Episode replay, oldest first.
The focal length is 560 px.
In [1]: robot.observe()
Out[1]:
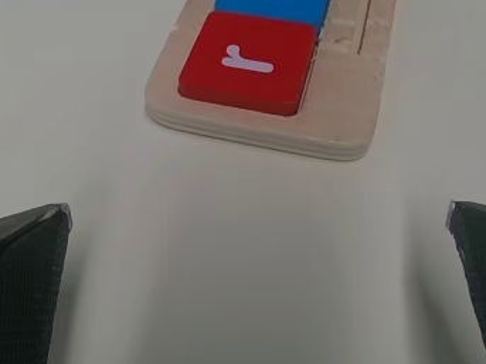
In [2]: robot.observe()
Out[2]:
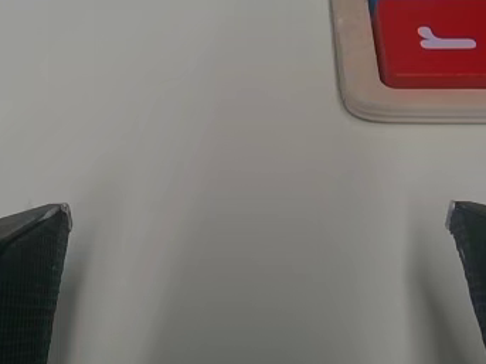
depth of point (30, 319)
Approx. 8.2cm.
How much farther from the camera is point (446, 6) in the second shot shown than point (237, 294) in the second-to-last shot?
3.4cm.
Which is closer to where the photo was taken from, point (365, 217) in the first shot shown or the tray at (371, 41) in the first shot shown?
Point (365, 217) in the first shot shown.
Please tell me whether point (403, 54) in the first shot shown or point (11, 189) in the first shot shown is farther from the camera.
Point (403, 54) in the first shot shown.
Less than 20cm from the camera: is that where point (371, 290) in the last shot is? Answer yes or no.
Yes.
